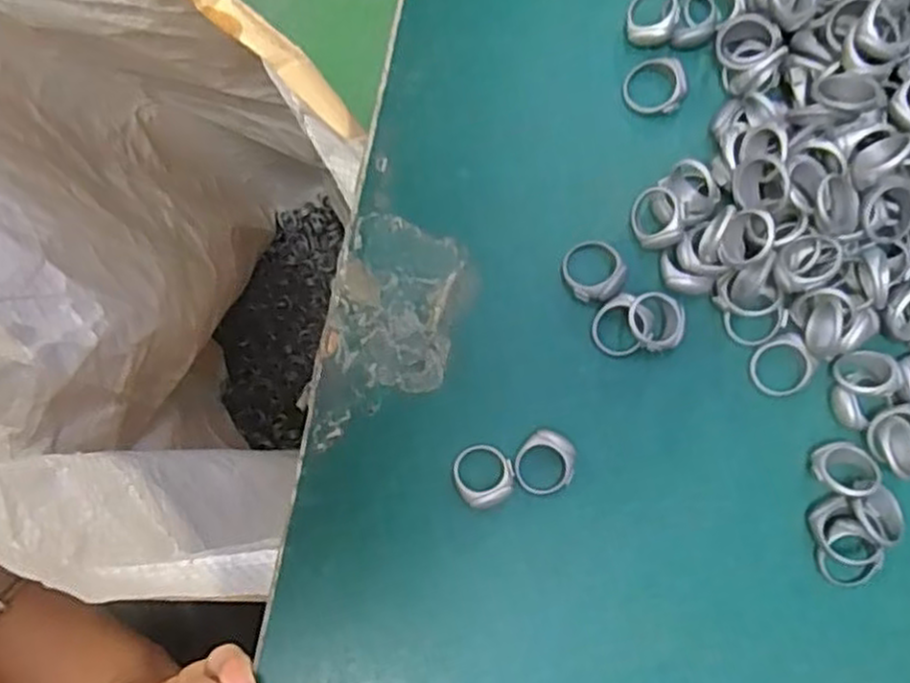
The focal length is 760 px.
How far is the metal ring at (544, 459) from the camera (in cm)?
28.0
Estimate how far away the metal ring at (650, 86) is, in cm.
30.9
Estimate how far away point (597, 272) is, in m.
0.291
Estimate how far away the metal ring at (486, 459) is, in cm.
27.9
